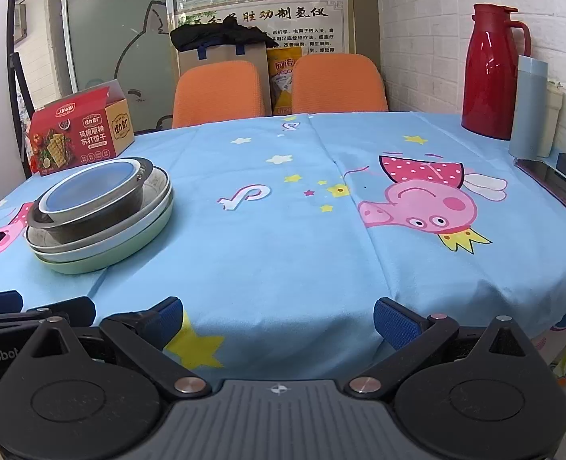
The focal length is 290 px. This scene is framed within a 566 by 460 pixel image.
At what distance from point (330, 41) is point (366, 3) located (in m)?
0.303

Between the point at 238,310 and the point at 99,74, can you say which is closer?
the point at 238,310

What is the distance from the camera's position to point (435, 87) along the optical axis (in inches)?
34.22

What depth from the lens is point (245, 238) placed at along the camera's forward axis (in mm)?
267

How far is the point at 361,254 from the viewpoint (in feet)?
0.770

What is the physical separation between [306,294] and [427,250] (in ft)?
0.345

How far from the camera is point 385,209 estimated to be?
28.3cm

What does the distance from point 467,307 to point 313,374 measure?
116mm

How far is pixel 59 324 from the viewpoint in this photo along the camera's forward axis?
2.69 inches

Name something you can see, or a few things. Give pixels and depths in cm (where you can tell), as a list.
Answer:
- blue cup (527, 107)
- phone (554, 183)
- red cracker box (80, 134): 50.1 cm
- tablecloth (264, 251): 24.9 cm
- red flask (490, 72): 43.9 cm

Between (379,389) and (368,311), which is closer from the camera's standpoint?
(379,389)

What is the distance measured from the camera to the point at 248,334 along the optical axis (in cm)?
18.1

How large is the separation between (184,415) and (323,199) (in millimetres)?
283

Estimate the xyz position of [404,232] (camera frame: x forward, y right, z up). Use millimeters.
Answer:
(243, 105, -2)

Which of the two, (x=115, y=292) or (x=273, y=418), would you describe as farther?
(x=115, y=292)

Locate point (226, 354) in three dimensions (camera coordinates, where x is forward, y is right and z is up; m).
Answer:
(0.174, -0.035, -0.077)

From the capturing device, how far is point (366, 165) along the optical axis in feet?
1.267

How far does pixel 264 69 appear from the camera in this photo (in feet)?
4.084
